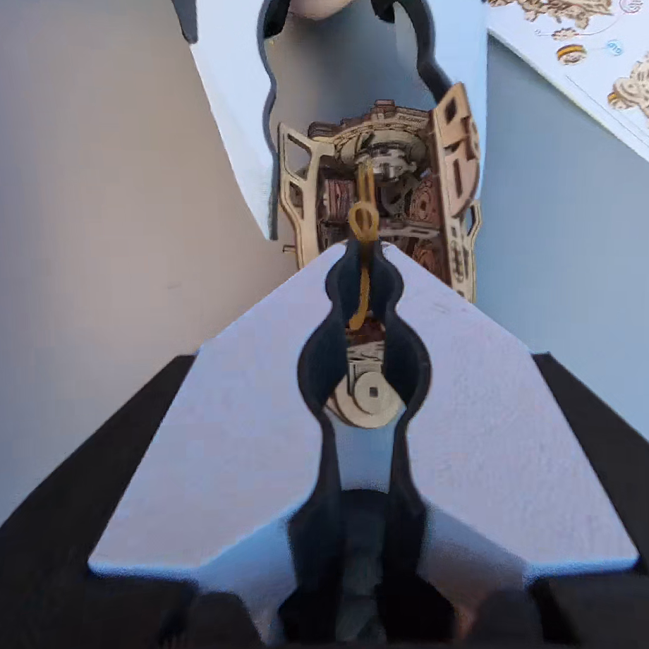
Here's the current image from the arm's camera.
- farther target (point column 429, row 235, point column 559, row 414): point column 429, row 235
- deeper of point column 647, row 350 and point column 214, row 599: point column 647, row 350
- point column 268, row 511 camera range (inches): 3
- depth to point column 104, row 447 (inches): 3
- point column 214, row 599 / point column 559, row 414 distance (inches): 2
